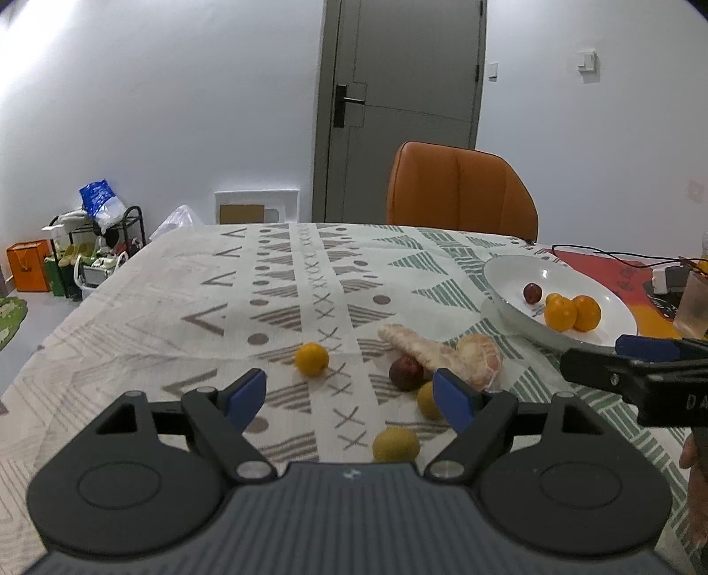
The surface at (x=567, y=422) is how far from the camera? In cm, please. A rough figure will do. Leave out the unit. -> 8
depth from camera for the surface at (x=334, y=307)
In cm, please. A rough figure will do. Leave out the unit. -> 32
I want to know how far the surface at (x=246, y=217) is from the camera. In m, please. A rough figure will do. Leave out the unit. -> 1.63
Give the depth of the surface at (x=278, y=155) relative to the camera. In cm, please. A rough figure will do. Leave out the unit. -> 156
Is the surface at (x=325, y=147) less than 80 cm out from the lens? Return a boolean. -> False
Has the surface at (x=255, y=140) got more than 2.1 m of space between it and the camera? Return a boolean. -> False
